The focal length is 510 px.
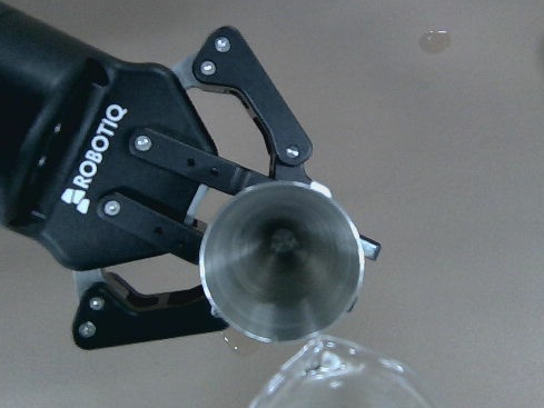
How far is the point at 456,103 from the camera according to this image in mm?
421

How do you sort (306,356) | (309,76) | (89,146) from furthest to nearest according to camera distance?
(309,76), (306,356), (89,146)

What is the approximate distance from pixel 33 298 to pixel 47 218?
0.865 feet

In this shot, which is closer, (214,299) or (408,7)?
(214,299)

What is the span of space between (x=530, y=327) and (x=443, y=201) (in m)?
0.118

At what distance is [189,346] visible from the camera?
16.27 inches

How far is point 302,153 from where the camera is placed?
8.10 inches

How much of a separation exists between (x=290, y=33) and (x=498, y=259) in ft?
0.836

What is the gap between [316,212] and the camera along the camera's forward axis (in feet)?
0.580

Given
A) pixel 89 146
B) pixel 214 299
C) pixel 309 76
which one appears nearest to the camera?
pixel 214 299

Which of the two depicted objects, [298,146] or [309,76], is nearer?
[298,146]

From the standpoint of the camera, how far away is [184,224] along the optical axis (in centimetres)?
20.1

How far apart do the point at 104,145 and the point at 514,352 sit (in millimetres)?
350

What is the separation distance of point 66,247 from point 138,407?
0.841 feet

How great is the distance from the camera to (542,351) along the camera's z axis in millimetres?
395

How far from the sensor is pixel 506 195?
0.410m

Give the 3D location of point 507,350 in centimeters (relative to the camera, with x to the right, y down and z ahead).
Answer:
(18.3, 11.4, 39.7)

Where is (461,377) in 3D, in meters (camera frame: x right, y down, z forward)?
(0.146, 0.134, 0.397)

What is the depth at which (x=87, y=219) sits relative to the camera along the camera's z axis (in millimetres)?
197

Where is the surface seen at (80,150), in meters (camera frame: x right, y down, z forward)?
(-0.071, -0.020, 0.193)

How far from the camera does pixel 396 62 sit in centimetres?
42.9

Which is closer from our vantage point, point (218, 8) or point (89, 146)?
point (89, 146)

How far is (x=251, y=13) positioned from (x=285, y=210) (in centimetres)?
31.0
